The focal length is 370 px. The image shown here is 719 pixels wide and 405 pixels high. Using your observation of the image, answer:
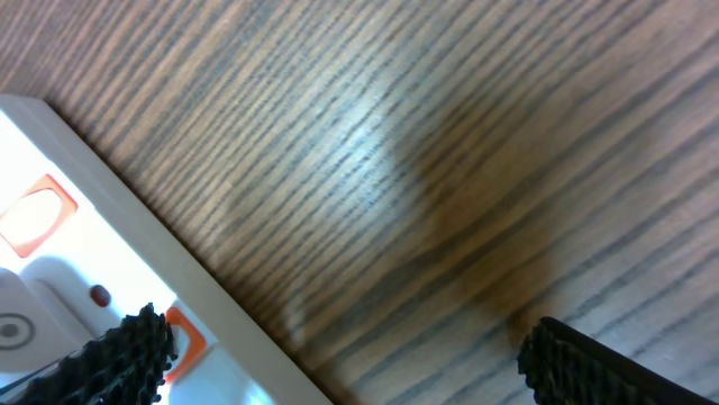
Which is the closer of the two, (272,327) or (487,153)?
(487,153)

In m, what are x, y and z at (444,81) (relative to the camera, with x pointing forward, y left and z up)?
(0.099, -0.024, 0.032)

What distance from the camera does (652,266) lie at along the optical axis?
94 millimetres

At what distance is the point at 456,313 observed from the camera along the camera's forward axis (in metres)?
0.107

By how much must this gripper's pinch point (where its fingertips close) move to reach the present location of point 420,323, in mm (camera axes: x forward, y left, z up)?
(14, -20, -2)

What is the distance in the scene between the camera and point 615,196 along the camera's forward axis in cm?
9.4

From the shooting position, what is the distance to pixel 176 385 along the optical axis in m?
0.102

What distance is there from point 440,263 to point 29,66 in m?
0.155

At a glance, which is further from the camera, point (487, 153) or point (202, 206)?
point (202, 206)

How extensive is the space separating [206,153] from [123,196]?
31 millimetres

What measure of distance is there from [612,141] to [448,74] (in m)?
0.045

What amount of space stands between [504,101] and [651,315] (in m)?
0.069

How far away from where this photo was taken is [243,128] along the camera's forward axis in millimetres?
113

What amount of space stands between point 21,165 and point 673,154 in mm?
177

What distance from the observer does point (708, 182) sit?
89 millimetres

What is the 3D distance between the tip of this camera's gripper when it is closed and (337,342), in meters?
0.024

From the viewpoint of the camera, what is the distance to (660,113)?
8.9 cm

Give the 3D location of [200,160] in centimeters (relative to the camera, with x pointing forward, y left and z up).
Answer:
(11.8, 5.0, 1.3)

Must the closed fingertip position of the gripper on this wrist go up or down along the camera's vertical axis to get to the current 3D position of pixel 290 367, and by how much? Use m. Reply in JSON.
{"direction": "down", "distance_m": 0.018}

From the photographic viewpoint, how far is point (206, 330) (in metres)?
0.104

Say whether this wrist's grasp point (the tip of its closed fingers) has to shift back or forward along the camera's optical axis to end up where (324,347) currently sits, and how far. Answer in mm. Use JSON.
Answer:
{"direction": "forward", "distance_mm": 22}

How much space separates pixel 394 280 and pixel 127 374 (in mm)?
70

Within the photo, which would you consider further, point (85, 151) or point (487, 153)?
point (85, 151)

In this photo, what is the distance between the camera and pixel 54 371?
0.210 ft

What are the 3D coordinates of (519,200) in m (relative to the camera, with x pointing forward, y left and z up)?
(0.099, -0.044, 0.000)
